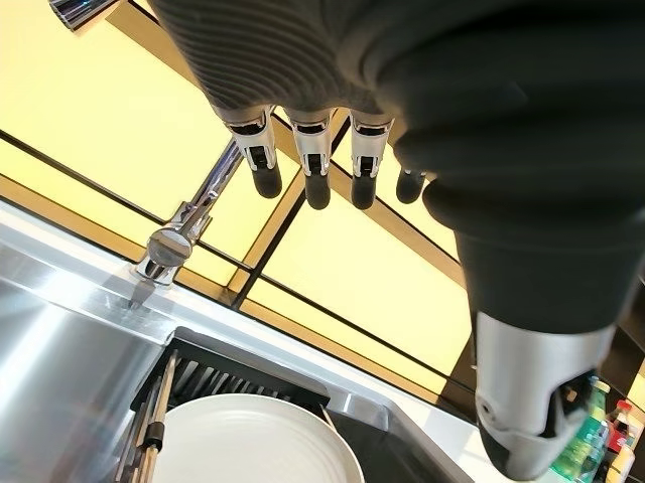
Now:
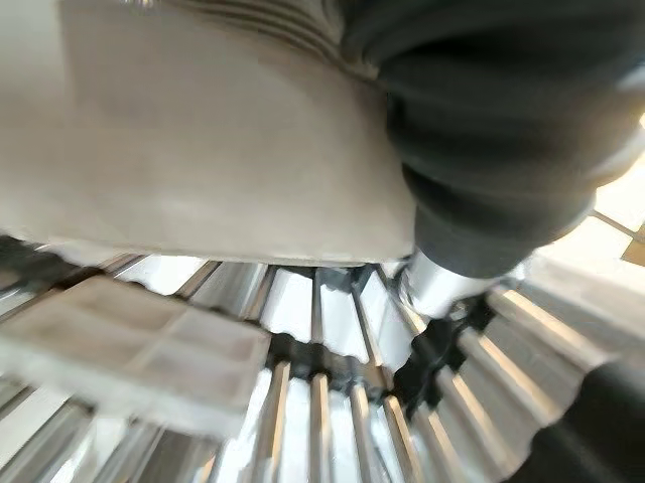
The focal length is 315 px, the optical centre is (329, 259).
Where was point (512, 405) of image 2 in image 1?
out of view
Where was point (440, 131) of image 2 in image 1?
on the gripper
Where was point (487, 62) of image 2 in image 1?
on the gripper
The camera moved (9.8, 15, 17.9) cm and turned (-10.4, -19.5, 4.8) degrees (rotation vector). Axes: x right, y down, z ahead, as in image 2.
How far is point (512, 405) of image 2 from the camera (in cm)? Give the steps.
In image 1: out of view, so can't triangulate
Depth: about 12.5 cm
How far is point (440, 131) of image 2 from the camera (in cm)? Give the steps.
In image 1: it moves with the camera, so can't triangulate
Depth: about 6.4 cm
